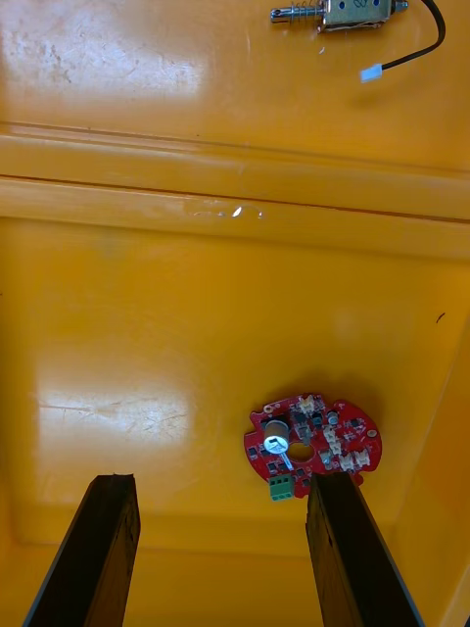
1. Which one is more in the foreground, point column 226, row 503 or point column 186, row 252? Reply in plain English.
Pretty sure it's point column 186, row 252.
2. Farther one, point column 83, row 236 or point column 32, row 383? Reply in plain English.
I think point column 32, row 383.
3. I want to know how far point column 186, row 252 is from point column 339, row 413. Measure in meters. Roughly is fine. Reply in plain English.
Somewhere around 0.14 meters.
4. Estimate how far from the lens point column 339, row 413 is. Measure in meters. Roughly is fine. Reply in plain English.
It's 0.25 meters away.
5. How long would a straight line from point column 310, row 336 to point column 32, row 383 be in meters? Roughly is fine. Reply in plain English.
Looks like 0.18 meters.
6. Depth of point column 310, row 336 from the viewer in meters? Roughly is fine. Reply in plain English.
Its depth is about 0.24 meters.
